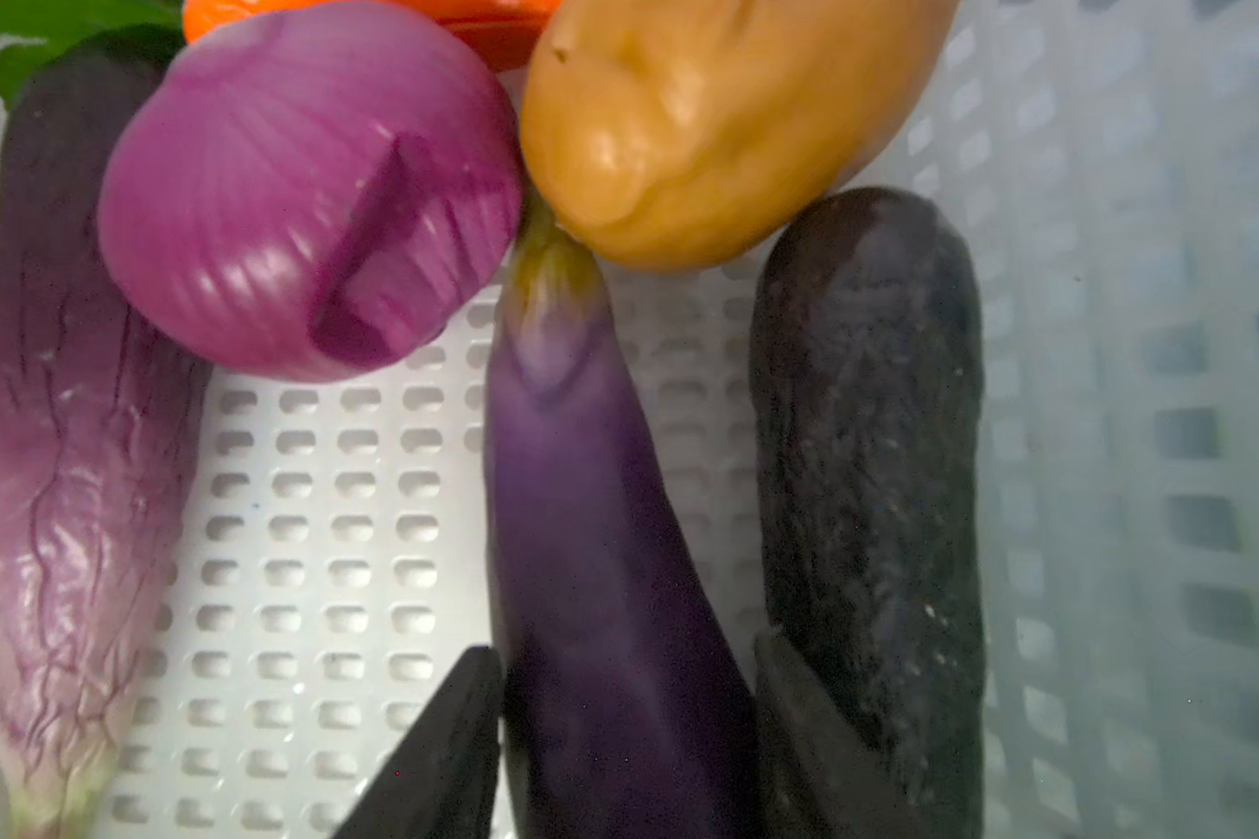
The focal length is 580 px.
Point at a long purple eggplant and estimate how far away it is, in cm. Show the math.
Location: (86, 391)
Endpoints: (64, 56), (114, 763)
Size in the image = √((114 - 64)² + (763 - 56)²) = 709 px
Physical size ≈ 13.7 cm
Depth = focal length × physical size / size in the image = 580 × 13.7 / 709 = 11.2 cm
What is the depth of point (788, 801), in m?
0.076
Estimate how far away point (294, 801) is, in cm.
12.5
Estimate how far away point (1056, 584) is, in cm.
9.3
